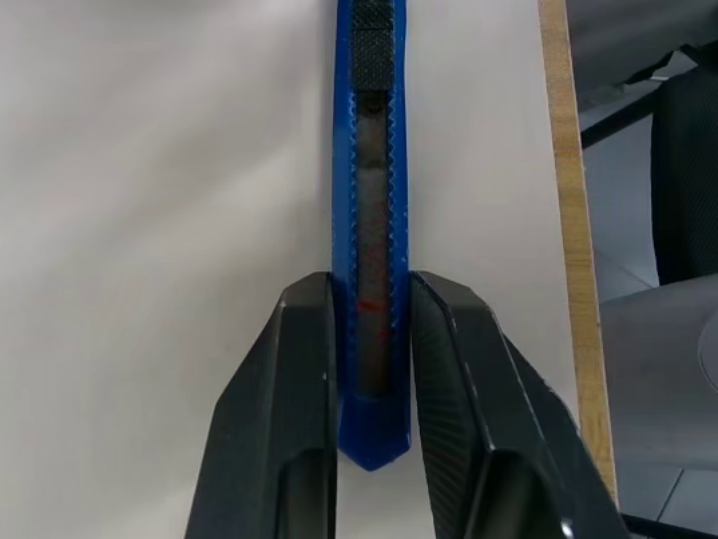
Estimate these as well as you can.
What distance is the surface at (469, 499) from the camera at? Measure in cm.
approximately 6.4cm
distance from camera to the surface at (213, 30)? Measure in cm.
approximately 11.8cm
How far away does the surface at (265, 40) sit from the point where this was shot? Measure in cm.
approximately 11.8cm
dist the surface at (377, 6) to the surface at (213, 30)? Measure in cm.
approximately 3.9cm
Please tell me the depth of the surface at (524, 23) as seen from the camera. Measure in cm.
approximately 12.8cm
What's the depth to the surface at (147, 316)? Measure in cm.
approximately 10.2cm
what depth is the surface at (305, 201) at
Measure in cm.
approximately 10.9cm
